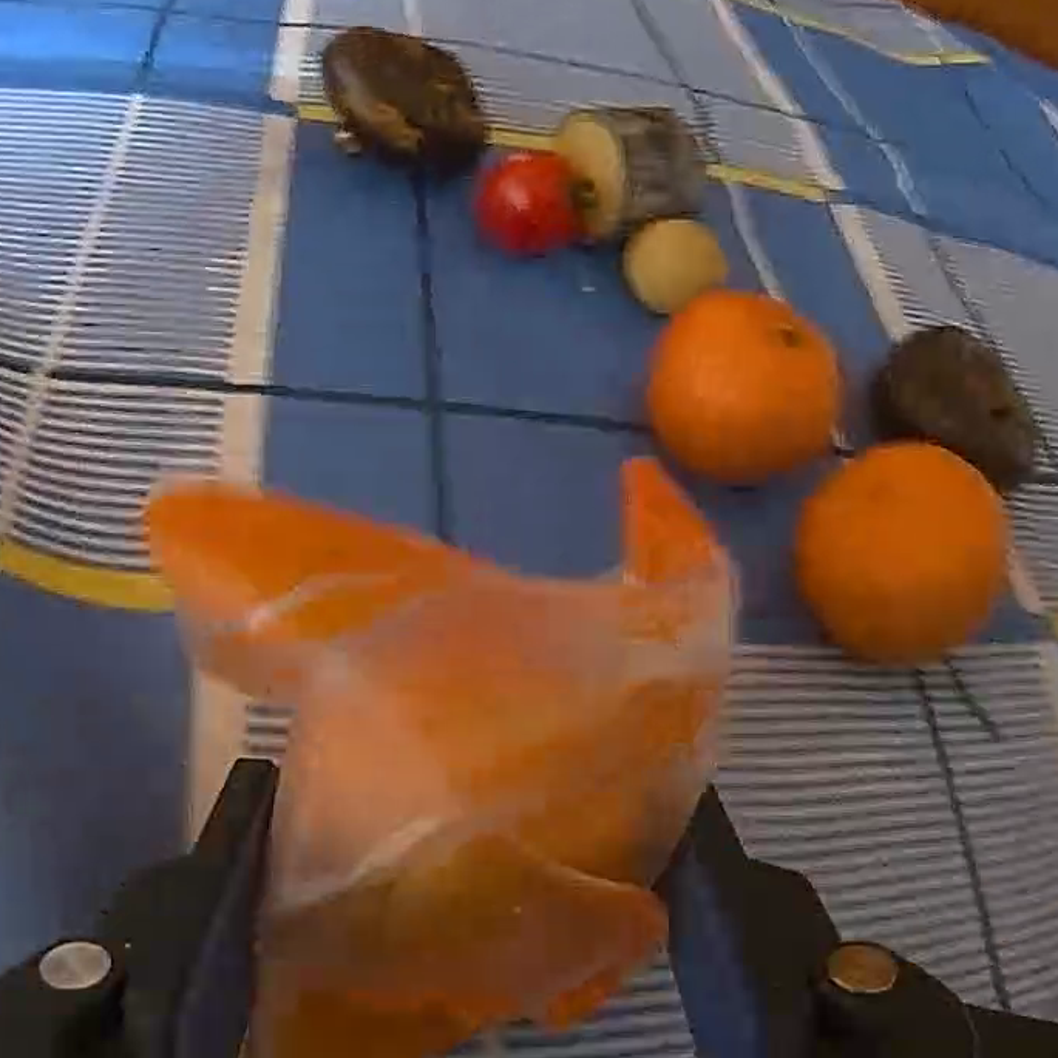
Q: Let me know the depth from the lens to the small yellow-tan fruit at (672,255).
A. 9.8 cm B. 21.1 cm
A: B
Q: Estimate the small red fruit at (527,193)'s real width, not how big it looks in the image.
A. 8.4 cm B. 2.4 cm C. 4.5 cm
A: B
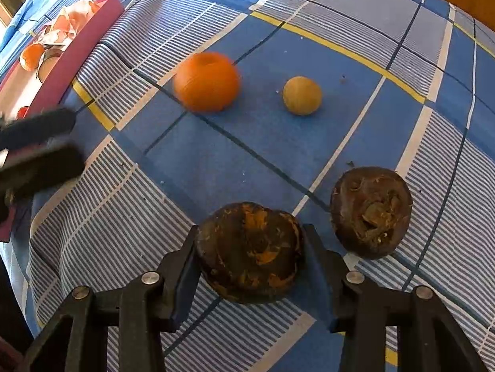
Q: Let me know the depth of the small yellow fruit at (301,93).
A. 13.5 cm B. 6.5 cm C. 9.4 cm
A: A
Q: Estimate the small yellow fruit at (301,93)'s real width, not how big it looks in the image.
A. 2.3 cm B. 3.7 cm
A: A
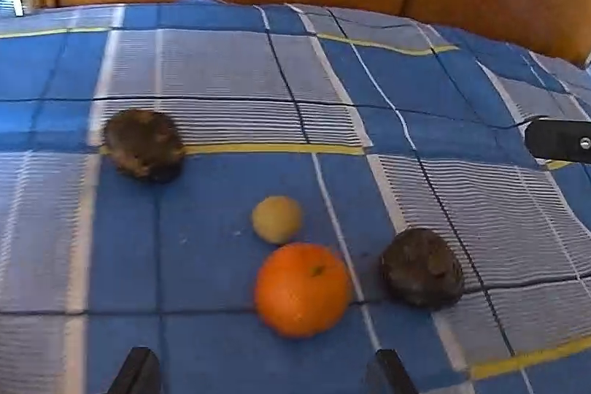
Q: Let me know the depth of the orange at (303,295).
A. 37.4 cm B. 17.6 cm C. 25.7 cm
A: B
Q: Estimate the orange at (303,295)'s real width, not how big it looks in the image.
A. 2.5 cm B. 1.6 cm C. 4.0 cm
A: C
